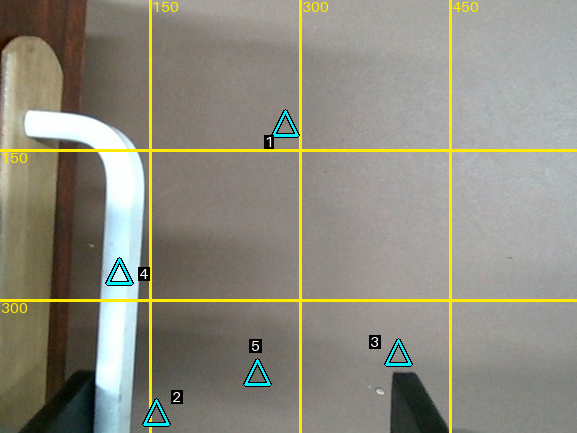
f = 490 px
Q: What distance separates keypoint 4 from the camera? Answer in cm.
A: 13.4 cm.
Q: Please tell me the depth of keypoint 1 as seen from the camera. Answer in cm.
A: 27.9 cm.
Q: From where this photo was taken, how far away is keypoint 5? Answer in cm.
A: 28.6 cm.
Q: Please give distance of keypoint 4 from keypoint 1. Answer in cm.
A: 16.7 cm.
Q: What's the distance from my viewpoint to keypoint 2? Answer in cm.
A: 29.1 cm.
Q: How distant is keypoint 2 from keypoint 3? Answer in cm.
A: 14.9 cm.
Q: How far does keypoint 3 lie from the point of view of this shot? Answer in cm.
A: 28.0 cm.
